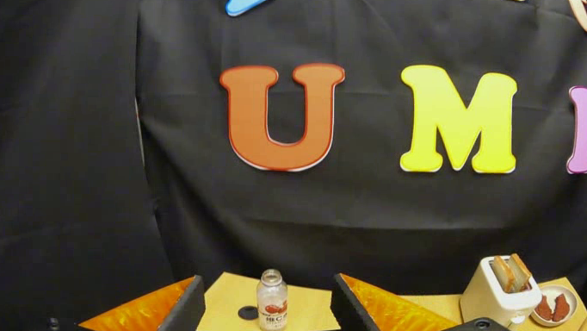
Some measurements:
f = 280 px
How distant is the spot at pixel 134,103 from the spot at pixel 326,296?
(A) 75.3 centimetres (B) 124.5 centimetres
A
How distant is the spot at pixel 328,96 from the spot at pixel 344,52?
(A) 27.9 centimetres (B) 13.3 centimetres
B
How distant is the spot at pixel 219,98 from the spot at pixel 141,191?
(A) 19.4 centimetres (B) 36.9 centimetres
B
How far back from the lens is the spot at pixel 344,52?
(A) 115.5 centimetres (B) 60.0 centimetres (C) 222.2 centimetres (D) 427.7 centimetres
B
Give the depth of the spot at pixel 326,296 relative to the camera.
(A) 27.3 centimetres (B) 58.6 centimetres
B
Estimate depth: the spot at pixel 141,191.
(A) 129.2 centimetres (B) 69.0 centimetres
B
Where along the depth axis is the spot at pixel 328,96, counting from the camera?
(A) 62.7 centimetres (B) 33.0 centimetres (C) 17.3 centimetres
A
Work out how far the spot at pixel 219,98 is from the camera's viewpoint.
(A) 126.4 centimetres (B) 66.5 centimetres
B
